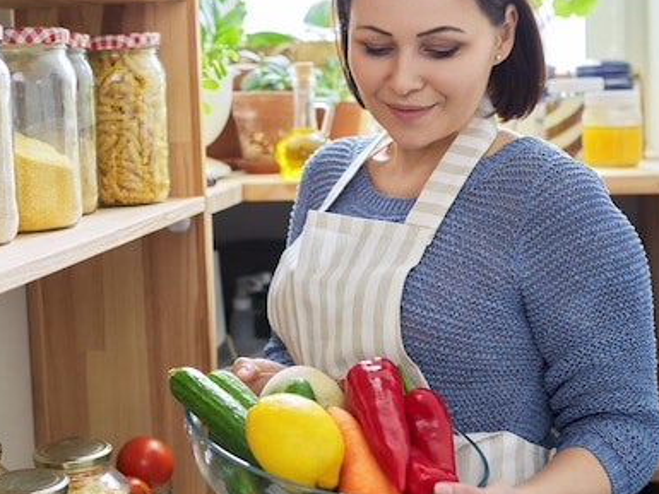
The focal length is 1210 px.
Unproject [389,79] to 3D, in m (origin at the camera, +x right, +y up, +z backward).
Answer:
(0.06, 0.17, -1.23)

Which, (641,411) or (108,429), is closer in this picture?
(641,411)

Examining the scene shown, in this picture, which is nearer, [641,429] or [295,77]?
[641,429]

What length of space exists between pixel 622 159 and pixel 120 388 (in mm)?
899

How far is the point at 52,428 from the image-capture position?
5.21 ft

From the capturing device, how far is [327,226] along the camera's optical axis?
1368 mm

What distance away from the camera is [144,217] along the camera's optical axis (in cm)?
128

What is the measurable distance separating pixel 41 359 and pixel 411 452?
2.23 feet

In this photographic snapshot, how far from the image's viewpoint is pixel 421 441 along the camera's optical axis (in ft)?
3.56

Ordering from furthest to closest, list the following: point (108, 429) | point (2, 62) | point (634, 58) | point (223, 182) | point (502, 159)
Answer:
point (634, 58) > point (223, 182) > point (108, 429) > point (502, 159) > point (2, 62)

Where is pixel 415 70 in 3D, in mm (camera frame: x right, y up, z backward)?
(86, 177, -1214)

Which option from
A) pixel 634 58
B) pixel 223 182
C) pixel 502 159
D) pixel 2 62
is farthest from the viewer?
pixel 634 58

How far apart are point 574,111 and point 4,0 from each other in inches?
41.9

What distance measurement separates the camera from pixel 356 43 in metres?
1.26

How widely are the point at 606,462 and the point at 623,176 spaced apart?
755 mm

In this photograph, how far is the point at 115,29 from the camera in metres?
1.48

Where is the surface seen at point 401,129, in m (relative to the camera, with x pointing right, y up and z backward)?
(0.08, 0.12, -1.26)

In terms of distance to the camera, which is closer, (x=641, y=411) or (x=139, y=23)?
(x=641, y=411)

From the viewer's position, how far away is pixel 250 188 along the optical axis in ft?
6.30

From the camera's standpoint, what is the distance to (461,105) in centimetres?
125

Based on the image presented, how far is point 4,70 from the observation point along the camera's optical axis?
1.05 m

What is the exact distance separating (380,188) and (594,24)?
1098 mm

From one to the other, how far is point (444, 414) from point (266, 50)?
4.55ft
